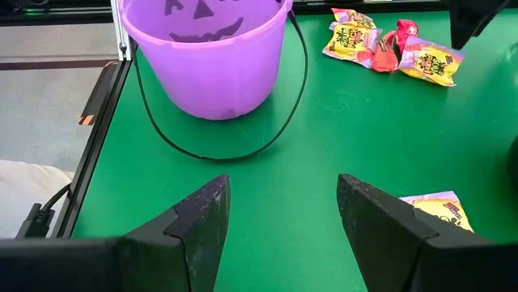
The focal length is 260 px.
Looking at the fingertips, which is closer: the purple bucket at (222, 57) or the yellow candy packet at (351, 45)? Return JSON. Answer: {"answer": "purple bucket"}
